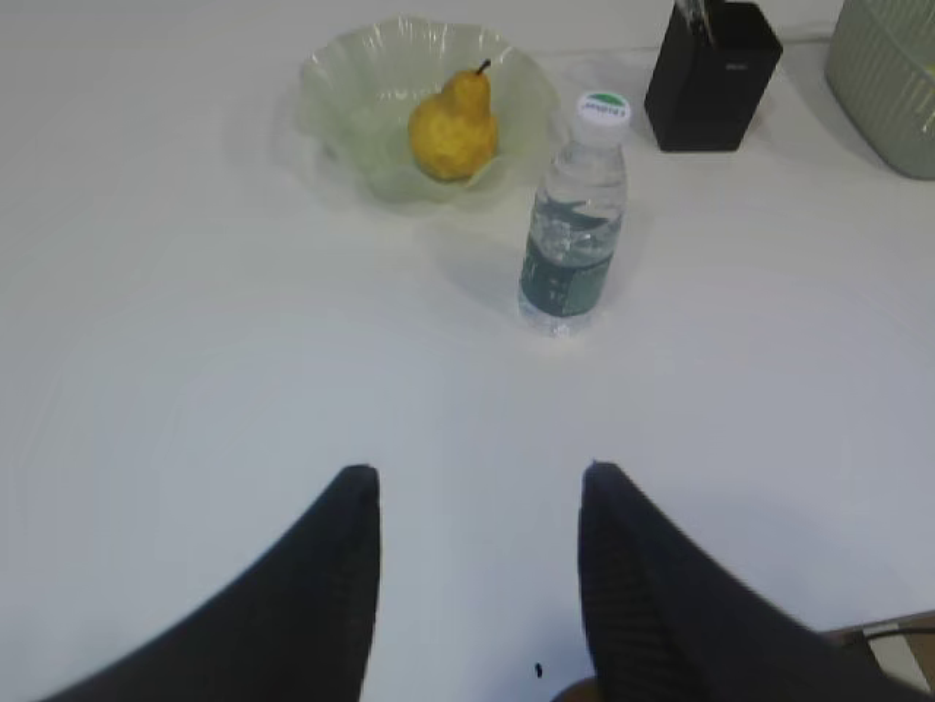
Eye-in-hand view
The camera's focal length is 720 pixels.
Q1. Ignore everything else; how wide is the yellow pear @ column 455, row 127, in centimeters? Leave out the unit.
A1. 7.0

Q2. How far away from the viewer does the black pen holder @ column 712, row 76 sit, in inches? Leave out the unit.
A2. 22.7

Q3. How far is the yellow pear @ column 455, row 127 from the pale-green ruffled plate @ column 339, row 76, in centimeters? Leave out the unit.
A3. 12.3

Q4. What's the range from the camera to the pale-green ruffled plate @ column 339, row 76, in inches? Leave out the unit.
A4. 23.7

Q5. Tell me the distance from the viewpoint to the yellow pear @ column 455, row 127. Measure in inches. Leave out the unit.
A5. 21.7

